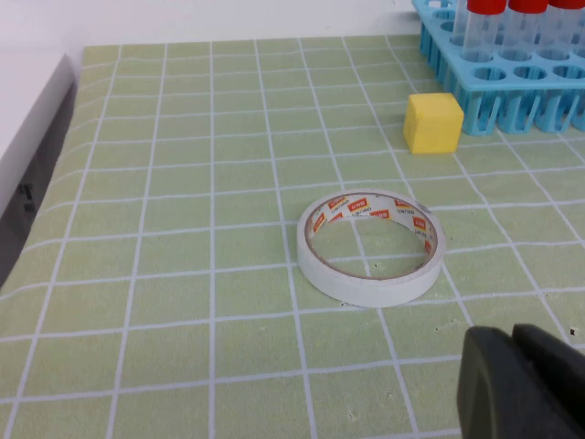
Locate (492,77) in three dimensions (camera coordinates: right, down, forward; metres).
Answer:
(0.158, -0.118, 0.448)

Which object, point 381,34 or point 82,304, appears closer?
point 82,304

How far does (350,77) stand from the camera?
54.8 centimetres

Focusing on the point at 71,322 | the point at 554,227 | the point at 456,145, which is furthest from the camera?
the point at 456,145

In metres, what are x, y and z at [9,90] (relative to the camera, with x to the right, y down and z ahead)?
(-0.267, -0.127, 0.526)

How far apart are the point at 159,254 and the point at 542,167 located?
290 mm

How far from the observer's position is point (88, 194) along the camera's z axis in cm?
40.1

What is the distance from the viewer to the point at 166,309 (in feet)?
1.039

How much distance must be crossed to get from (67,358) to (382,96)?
0.357 m

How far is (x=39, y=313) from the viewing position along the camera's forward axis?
1.033 feet

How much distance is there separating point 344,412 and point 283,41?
0.450 meters

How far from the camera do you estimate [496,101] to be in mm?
443

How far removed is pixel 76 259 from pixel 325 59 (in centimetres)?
34.3

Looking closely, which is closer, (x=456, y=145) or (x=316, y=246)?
(x=316, y=246)

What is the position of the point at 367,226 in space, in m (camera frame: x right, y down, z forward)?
(0.049, 0.001, 0.373)

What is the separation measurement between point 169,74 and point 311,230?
0.923 ft

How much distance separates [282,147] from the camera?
450 mm

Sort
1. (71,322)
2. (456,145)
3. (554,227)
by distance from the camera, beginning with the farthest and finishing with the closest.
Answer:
(456,145), (554,227), (71,322)

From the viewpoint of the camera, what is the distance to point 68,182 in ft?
1.357

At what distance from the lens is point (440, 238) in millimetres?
338

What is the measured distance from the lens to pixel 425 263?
12.65 inches

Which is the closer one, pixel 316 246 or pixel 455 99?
pixel 316 246

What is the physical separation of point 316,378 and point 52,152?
16.88 inches
